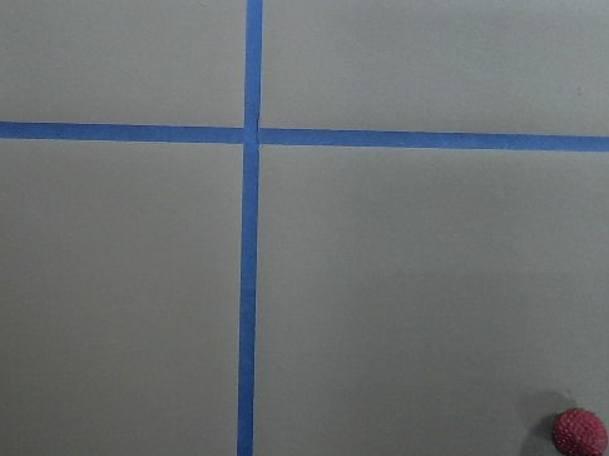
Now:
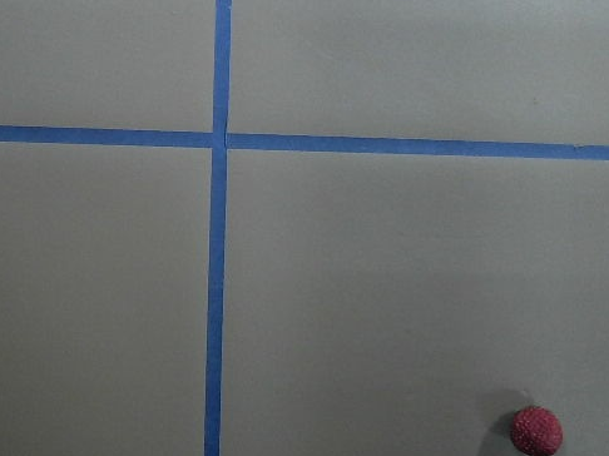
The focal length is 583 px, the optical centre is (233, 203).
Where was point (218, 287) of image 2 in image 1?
[250, 287]
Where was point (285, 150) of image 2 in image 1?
[318, 146]
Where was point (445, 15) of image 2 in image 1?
[485, 3]
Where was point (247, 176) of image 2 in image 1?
[280, 172]
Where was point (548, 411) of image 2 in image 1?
[592, 414]
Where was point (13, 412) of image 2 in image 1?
[42, 415]
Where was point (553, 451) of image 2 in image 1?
[598, 455]
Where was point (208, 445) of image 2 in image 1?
[241, 448]
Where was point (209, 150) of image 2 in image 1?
[241, 146]
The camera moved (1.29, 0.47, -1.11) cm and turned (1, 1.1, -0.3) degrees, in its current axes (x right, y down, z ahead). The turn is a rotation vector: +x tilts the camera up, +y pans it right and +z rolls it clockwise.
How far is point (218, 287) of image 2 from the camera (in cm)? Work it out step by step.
Match in image 1: (250, 287)
Lens distortion: small
Without the rotation = (250, 287) rotated by (-1, -1.1, 0.3) degrees = (238, 297)
Parallax in x = 238 - 218 = 20 px
Pixels from centre = 238 - 233 = 5 px
Depth = (focal length × move right - pixels from centre × move ahead) / parallax = (583 × 1.29 - 5 × (-1.11)) / 20 = (752.07 - (-5.55)) / 20 = 757.62 / 20 = 37.9 cm
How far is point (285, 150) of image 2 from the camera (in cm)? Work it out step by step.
Match in image 1: (318, 146)
Lens distortion: small
Without the rotation = (318, 146) rotated by (-1, -1.1, 0.3) degrees = (307, 157)
Parallax in x = 307 - 285 = 22 px
Pixels from centre = 307 - 233 = 74 px
Depth = (focal length × move right - pixels from centre × move ahead) / parallax = (583 × 1.29 - 74 × (-1.11)) / 22 = (752.07 - (-82.14)) / 22 = 834.21 / 22 = 37.9 cm
